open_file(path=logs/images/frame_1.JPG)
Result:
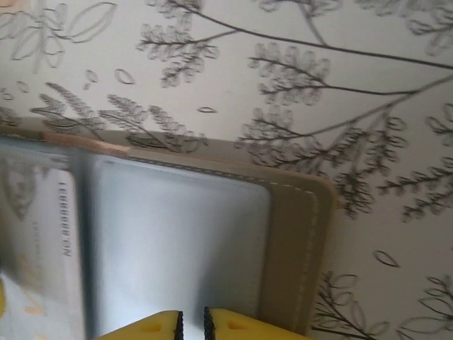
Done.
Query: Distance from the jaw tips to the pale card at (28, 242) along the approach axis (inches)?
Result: Roughly 1.9 inches ahead of the tips.
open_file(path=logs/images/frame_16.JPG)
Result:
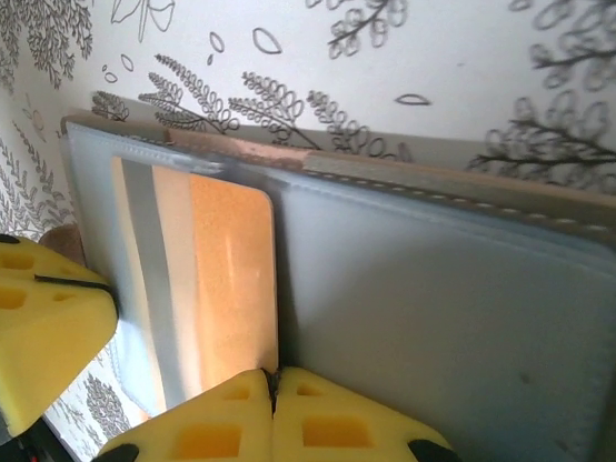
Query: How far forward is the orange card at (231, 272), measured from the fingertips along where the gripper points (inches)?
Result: Still 0.3 inches.
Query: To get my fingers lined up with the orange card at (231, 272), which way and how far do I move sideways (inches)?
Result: Maybe 0.3 inches to the left.
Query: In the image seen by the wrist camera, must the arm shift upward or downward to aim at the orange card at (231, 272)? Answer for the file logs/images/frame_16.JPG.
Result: Up, in the image.
